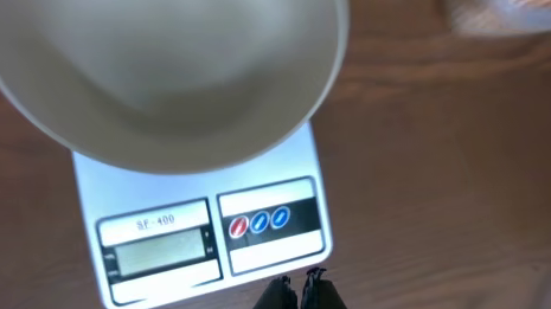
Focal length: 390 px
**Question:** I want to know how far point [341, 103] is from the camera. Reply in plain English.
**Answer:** In this image, the depth of point [341, 103] is roughly 301 mm.

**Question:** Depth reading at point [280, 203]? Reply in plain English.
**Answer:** Seen from the camera, point [280, 203] lies at a depth of 260 mm.

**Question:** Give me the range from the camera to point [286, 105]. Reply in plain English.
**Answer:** The picture puts point [286, 105] at a depth of 206 mm.

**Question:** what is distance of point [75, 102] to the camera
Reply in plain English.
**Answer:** As far as I can tell, point [75, 102] is 209 mm from the camera.

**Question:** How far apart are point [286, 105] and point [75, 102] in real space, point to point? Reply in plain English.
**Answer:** Point [75, 102] lies at a distance from point [286, 105] of about 111 mm.

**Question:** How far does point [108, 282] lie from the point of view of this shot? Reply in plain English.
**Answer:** Measured from the camera, point [108, 282] is 236 mm away.

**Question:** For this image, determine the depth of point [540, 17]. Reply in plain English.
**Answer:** The distance from the camera to point [540, 17] is 276 mm.

